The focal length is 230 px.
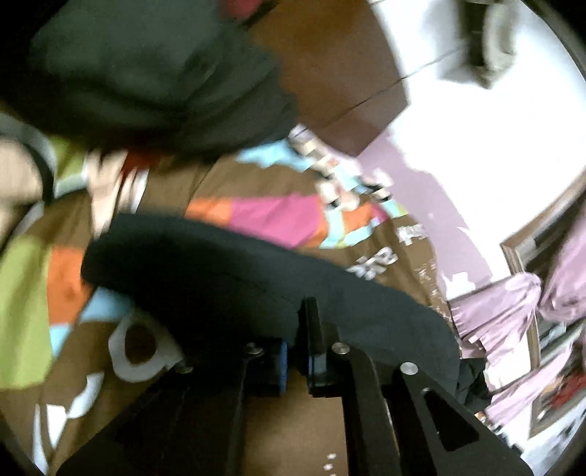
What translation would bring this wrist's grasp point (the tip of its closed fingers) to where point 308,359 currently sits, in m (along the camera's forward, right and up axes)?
(-0.054, 0.006, -0.008)

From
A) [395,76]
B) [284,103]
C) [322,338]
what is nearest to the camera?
[322,338]

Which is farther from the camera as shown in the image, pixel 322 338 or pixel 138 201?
pixel 138 201

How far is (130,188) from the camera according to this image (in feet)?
0.46

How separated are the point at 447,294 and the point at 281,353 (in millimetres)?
1238

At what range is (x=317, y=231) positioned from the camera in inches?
12.24

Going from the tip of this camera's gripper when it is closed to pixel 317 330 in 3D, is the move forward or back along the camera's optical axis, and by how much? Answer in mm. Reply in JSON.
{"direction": "back", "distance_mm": 38}

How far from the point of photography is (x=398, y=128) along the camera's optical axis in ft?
3.38

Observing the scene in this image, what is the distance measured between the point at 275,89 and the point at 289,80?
0.41 metres

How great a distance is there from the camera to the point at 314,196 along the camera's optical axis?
13.03 inches

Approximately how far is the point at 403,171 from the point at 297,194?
1009mm

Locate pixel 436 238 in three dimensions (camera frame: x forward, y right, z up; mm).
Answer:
(1000, 736, 40)

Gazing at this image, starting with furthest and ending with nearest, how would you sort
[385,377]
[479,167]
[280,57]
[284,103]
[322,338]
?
[479,167]
[280,57]
[284,103]
[322,338]
[385,377]

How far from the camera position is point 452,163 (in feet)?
2.93

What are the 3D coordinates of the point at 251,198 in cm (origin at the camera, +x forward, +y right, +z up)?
(24.7, -4.9, 5.3)

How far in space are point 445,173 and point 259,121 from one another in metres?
1.11

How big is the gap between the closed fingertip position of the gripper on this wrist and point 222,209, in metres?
0.13

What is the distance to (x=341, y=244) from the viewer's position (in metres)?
0.36

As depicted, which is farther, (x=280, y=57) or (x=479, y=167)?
(x=479, y=167)

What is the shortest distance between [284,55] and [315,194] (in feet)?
1.36

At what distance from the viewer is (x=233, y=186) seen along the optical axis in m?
0.23

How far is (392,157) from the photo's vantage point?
3.546ft

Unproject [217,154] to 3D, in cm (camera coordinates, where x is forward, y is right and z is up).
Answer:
(22.5, -8.7, 10.2)

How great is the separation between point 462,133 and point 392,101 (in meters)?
0.43

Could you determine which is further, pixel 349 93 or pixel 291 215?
pixel 349 93

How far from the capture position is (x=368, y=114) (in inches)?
33.57

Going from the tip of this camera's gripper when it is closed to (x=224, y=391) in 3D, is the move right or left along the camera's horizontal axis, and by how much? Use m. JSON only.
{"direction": "left", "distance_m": 0.022}
